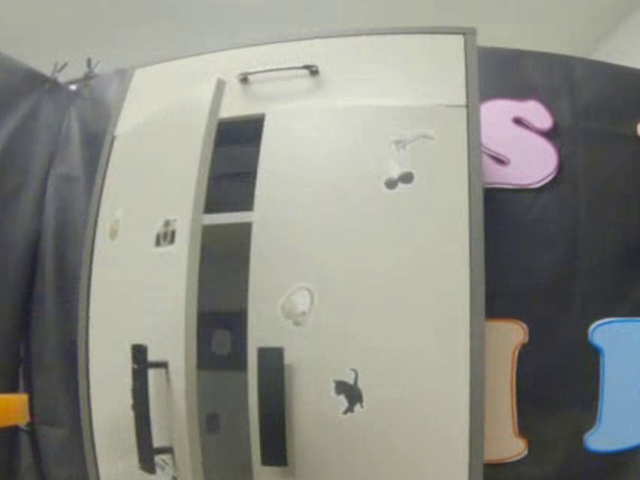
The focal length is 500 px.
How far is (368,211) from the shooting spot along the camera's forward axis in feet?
1.815

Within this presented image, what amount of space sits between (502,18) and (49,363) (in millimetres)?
2386

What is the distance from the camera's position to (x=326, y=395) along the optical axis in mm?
503

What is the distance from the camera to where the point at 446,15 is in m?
2.122

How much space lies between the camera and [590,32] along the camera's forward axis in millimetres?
2041

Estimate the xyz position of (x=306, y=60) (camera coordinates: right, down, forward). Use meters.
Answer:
(-0.032, -0.290, 0.652)

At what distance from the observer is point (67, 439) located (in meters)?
0.851

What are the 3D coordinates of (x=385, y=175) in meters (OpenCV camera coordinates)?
(0.073, -0.086, 0.563)

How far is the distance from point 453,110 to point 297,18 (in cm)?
197.1

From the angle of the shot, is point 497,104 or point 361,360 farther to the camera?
point 497,104

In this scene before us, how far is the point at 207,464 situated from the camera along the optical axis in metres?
0.779

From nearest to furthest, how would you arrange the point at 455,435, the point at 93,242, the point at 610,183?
the point at 455,435 < the point at 93,242 < the point at 610,183

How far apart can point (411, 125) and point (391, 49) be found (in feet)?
0.513

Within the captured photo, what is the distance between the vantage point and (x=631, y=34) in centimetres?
175.0

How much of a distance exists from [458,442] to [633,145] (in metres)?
0.813

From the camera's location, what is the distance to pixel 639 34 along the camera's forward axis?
167.7cm

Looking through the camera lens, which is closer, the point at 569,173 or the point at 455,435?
the point at 455,435

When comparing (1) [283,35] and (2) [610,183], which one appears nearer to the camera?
(1) [283,35]

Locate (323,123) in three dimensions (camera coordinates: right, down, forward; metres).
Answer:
(-0.002, -0.165, 0.597)

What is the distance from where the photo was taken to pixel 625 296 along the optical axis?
79.6cm

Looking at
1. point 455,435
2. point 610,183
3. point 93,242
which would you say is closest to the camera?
point 455,435

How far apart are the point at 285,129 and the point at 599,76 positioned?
2.564 feet

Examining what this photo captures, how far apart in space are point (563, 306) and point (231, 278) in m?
0.606
